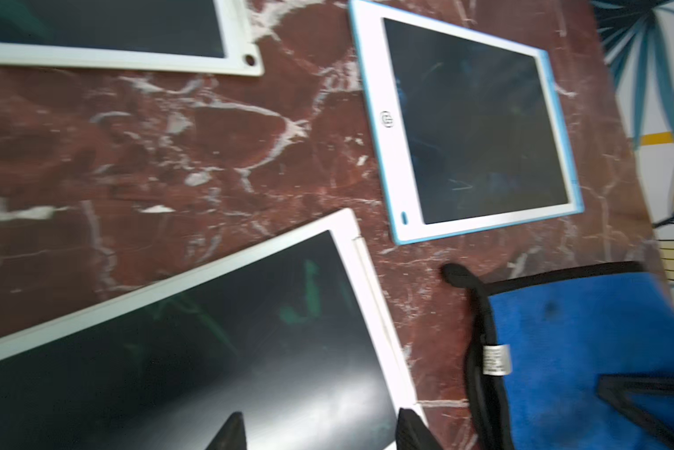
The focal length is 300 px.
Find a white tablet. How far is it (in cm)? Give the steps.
Pixel: (463, 101)
Endpoints: (450, 24), (489, 228)
Apparent size = √((489 − 450)² + (228 − 24)²) = 208 px
Physical size ≈ 19.0 cm
Distance = focal length × physical size ÷ apparent size = 300 × 19.0 ÷ 208 = 27.4 cm
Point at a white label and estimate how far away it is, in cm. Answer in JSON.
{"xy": [495, 352], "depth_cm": 23.1}
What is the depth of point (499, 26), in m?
0.337
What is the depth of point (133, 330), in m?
0.148
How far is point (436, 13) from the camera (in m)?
0.291
